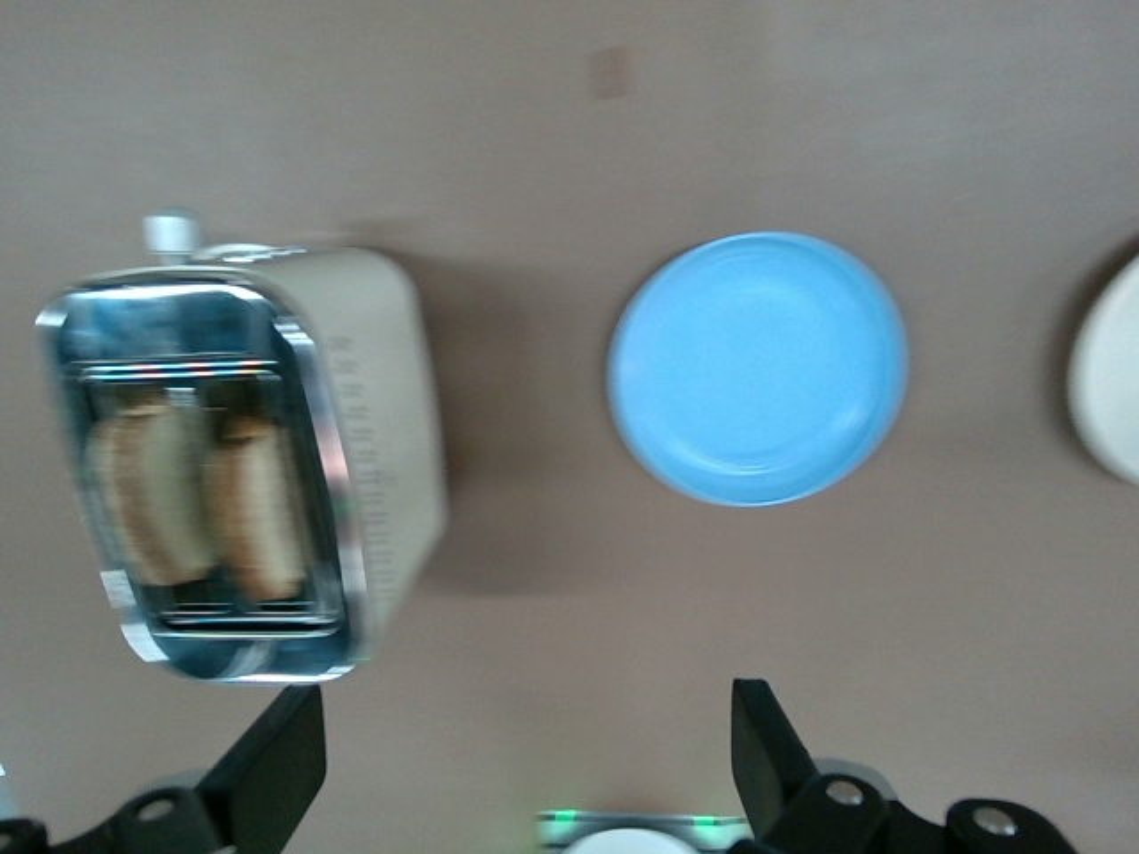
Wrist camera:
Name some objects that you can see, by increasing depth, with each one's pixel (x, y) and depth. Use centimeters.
1. bread slice: [145, 461], 33.6 cm
2. bread slice: [251, 486], 35.1 cm
3. white chrome toaster: [253, 433], 35.5 cm
4. blue plate: [755, 369], 50.0 cm

